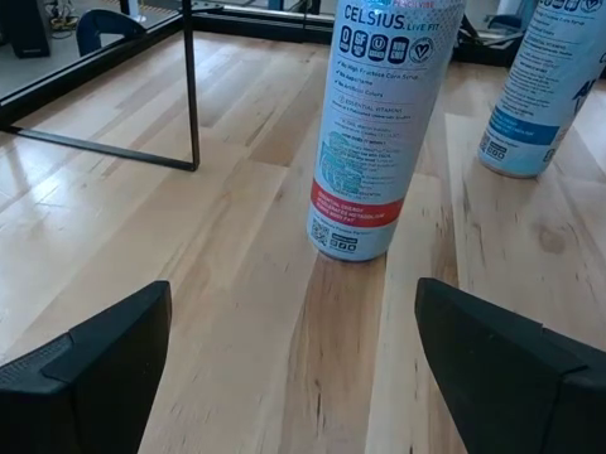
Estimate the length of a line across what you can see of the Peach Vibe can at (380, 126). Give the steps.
Physical size ~ 5.3 cm
Opposite edges: (322, 116), (424, 134)
Size in pixels = sqrt((424 - 322)**2 + (134 - 116)**2) = 104 px
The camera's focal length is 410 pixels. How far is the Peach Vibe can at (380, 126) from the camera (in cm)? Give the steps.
Depth = focal length * physical size / size in pixels = 410 * 5.3 / 104 = 20.9 cm
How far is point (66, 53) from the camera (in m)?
3.10
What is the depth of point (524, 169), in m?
0.34
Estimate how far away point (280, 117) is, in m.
0.42
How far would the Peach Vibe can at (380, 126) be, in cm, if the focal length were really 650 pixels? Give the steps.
Depth = focal length * physical size / size in pixels = 650 * 5.3 / 104 = 33.1 cm
